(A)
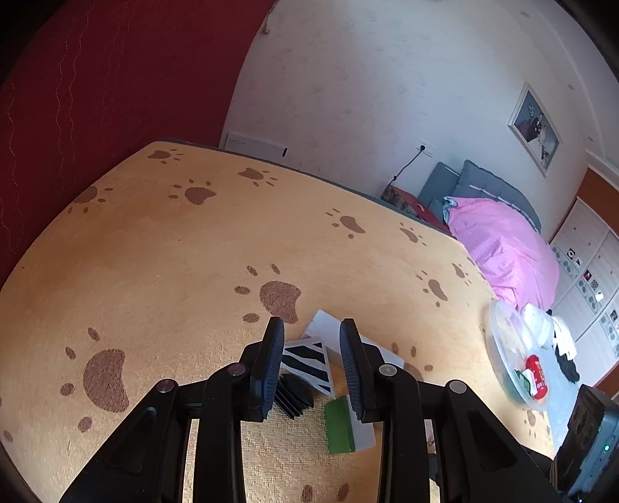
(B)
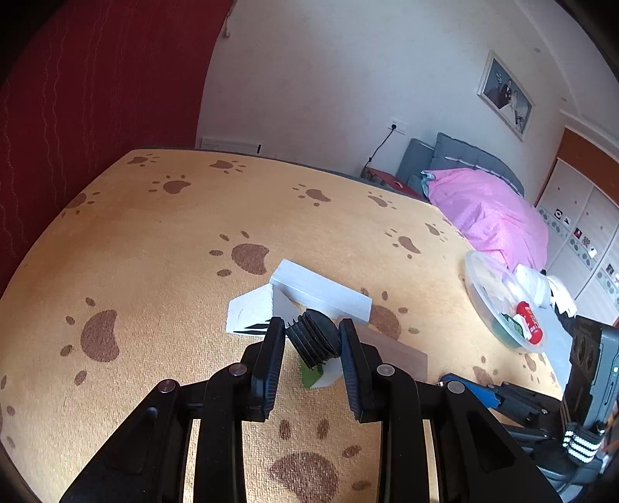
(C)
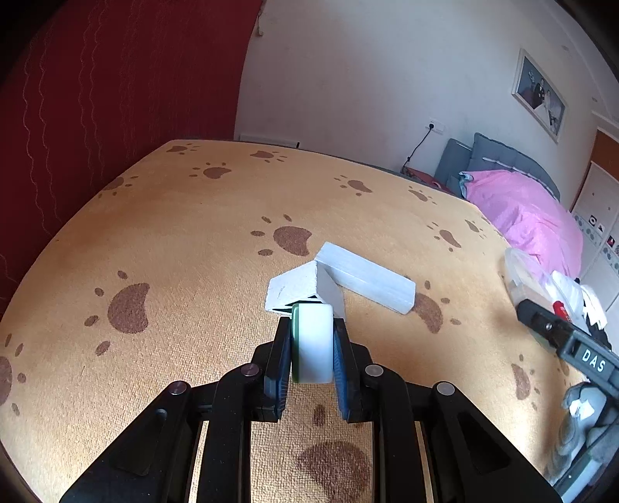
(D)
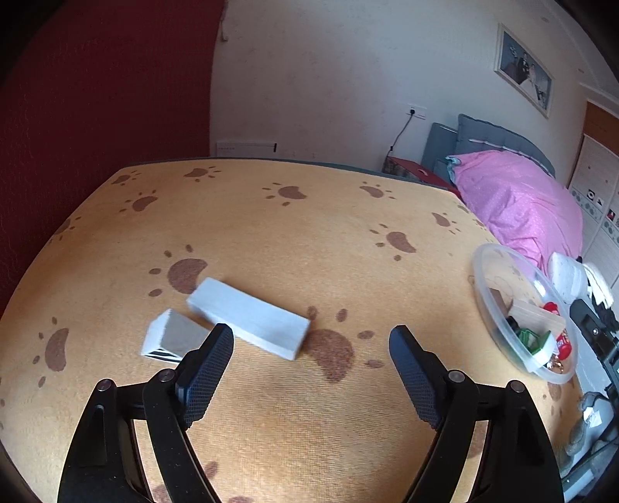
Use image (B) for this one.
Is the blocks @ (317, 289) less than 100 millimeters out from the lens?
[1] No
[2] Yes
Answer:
[1]
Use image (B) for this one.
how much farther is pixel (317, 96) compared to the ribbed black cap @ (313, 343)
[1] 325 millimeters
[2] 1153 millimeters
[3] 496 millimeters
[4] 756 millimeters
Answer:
[2]
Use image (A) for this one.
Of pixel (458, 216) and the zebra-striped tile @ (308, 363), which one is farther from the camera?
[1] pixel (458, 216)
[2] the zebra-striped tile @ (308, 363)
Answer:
[1]
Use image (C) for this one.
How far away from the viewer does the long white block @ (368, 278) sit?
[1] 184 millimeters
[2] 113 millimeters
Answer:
[1]
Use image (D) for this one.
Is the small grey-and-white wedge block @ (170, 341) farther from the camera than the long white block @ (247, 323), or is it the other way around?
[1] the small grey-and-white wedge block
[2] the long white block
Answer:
[2]
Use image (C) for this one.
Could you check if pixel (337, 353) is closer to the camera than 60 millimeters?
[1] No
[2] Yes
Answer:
[1]
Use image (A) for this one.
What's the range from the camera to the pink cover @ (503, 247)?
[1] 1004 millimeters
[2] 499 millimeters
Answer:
[1]
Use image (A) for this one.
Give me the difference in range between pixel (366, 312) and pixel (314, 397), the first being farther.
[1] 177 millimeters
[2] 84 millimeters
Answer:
[2]
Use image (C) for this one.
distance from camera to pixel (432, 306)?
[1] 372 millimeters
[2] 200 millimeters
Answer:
[2]
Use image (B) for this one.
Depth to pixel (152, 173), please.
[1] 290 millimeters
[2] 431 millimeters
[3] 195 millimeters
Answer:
[1]
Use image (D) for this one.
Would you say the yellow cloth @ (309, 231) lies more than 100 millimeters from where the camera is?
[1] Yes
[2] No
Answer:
[1]
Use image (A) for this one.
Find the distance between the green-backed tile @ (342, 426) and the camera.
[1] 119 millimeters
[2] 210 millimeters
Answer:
[1]
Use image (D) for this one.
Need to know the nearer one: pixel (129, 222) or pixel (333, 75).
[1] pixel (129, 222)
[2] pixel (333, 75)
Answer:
[1]
